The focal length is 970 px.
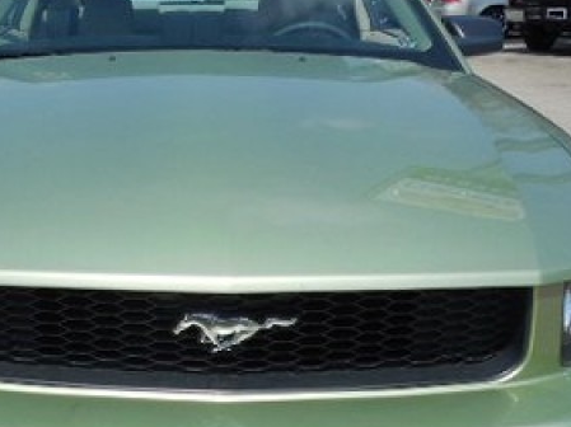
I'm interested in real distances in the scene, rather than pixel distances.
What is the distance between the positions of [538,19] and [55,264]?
1770cm

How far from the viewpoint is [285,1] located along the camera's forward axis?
352 cm

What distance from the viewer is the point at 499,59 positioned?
18068mm

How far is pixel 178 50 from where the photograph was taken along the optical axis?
3.18 meters

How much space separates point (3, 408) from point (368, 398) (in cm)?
69

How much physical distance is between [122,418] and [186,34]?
1.86 meters

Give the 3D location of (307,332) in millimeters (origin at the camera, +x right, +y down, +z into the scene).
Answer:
(39, 228, 1873)

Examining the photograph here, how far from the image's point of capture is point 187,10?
346 cm

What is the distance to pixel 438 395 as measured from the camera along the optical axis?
1.90m

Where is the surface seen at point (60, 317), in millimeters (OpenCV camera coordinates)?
(-435, 201, 1836)

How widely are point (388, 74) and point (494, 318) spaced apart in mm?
1249

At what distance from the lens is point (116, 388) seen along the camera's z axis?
1803mm

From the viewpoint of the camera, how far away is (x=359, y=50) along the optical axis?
3326mm

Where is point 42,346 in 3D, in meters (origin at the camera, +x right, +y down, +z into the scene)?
(-0.47, 0.26, 1.85)

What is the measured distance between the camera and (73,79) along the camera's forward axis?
276cm

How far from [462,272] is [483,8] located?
20.7 metres

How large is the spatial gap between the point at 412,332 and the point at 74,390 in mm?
666

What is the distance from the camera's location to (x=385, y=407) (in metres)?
1.86
